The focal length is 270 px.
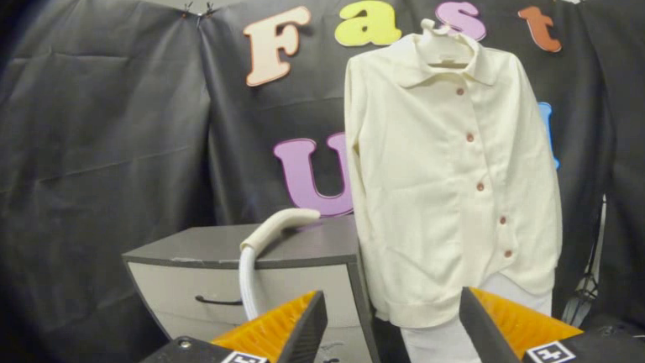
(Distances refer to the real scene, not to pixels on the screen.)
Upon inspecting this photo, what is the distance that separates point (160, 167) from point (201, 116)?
0.243 meters

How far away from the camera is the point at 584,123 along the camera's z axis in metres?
0.643

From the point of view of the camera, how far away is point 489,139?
0.420 metres

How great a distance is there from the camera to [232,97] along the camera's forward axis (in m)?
0.905

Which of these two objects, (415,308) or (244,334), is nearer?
(244,334)

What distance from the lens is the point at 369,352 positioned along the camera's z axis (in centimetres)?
41.6

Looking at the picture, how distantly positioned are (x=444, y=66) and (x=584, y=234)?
103.8 cm

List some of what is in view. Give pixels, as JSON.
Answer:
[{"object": "white hanger", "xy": [443, 47]}]

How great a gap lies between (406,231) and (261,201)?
61.7 cm

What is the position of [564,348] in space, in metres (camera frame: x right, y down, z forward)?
(0.072, 0.064, 0.045)

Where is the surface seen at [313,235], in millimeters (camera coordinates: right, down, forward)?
(-21, 122, 541)

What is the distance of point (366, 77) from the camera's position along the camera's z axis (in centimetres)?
47.3

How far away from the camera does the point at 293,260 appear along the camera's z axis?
40.6 centimetres

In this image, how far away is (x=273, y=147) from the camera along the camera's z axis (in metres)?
0.927

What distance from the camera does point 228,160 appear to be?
910 millimetres

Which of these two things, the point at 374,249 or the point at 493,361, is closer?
the point at 493,361

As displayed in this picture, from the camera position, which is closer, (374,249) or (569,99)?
(374,249)

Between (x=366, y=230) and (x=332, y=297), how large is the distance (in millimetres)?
150
